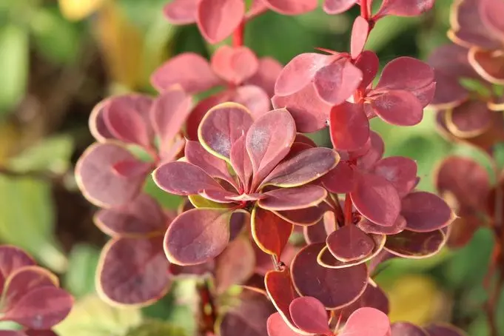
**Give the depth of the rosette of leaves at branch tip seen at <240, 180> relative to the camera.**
253 mm.

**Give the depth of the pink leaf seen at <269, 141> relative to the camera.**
248 mm.

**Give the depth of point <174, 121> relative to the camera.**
295 mm.

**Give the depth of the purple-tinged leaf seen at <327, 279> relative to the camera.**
259 mm.

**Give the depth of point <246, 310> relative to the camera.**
311 mm.

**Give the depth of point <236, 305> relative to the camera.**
314 mm.

